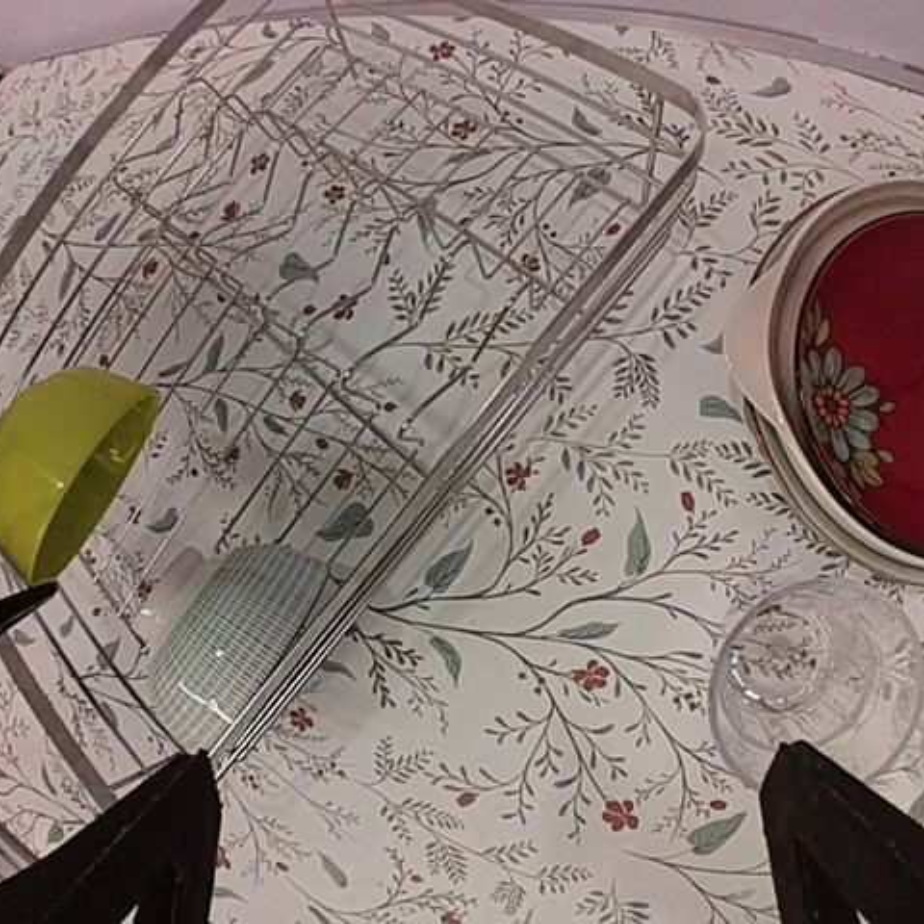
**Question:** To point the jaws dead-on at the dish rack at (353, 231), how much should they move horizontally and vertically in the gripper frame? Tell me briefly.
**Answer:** You'd go 8 centimeters to the left and 5 centimeters up.

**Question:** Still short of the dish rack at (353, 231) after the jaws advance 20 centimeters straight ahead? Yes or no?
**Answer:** yes

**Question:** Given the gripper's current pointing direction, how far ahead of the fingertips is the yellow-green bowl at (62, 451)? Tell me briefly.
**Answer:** 14 centimeters or so.

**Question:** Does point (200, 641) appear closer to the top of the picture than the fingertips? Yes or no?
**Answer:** Yes.

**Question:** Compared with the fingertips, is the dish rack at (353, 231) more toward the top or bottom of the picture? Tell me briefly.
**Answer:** The dish rack at (353, 231) is closer to the top edge than the fingertips.

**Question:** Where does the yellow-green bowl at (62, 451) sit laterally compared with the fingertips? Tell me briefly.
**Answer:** 17 centimeters to the left, more or less.

